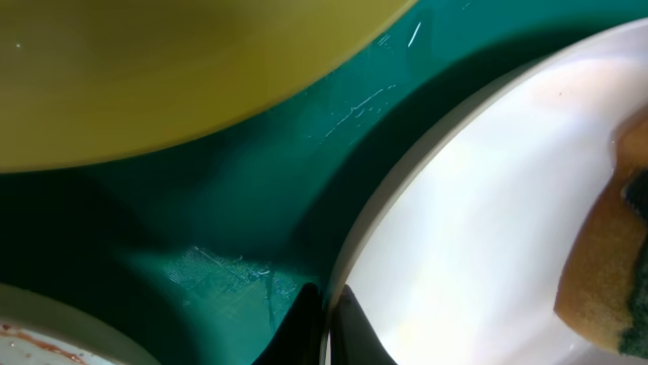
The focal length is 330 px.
- What's the distance between the gripper's fingertips and the white plate at (458, 244)? Roughly is fine. Tell me briefly.
- About 2 inches from the white plate at (458, 244).
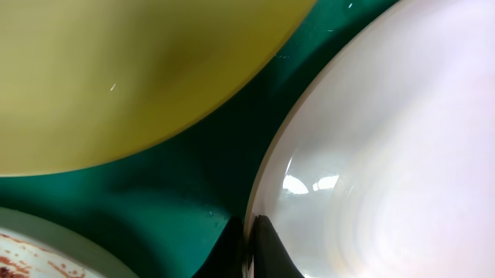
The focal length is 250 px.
- What's the distance between the gripper's fingertips and the white plate at (373, 192)? Roughly is fine. Tell me briefly.
- About 2 inches from the white plate at (373, 192).
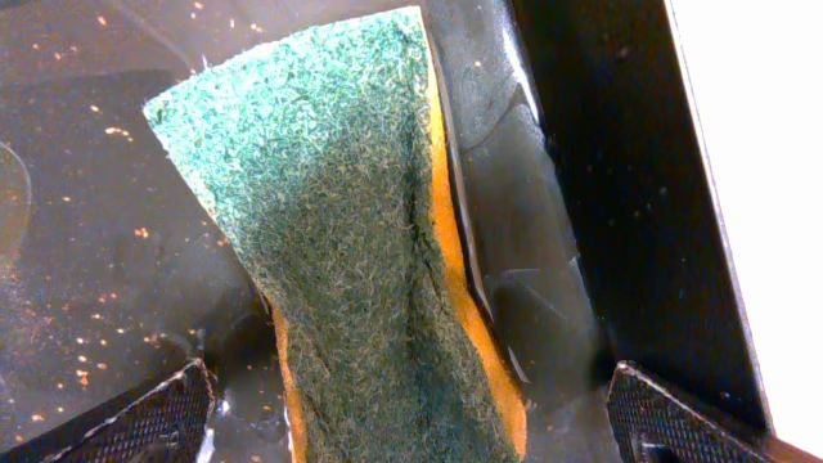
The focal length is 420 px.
- What's the distance between the gripper's fingertips and the sponge? Roughly is fine. Tell me briefly.
- About 2 inches from the sponge.
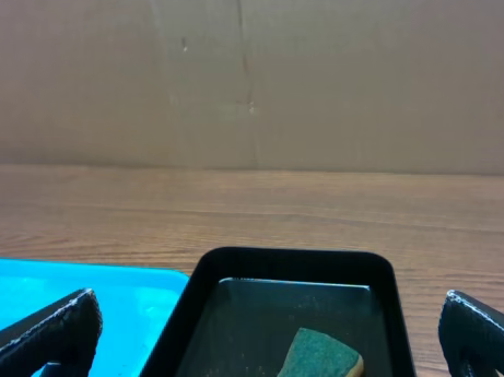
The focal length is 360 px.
- What's the distance between the gripper's fingertips and the green sponge? Roughly is fine. Tell me briefly.
- About 8 inches from the green sponge.
